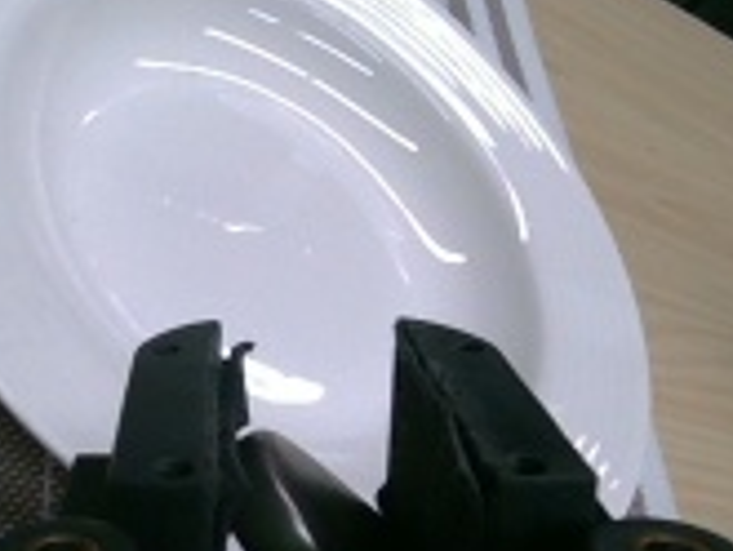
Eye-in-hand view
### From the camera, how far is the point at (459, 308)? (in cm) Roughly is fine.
~28 centimetres

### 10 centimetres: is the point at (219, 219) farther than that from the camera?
yes

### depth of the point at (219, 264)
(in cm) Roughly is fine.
~24 centimetres

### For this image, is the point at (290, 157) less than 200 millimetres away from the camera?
no

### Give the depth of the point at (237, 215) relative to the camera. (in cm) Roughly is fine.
~25 centimetres

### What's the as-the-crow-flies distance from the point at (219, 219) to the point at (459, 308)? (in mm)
~73 millimetres

